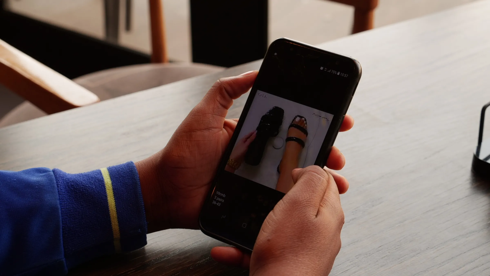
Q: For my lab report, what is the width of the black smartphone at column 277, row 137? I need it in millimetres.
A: 63
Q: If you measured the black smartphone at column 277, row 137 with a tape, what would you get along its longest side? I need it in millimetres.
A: 143
